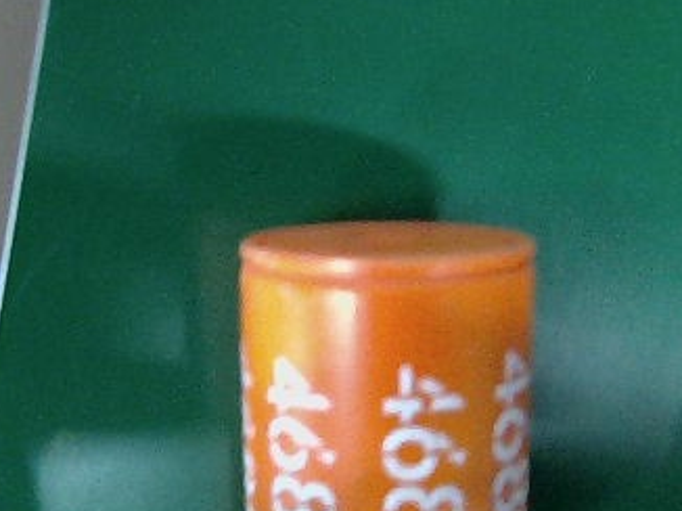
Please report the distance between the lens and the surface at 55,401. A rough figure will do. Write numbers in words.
seventeen centimetres

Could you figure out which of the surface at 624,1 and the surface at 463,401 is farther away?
the surface at 624,1

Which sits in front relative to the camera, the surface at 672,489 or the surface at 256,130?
the surface at 256,130

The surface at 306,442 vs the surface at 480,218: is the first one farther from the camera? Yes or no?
no

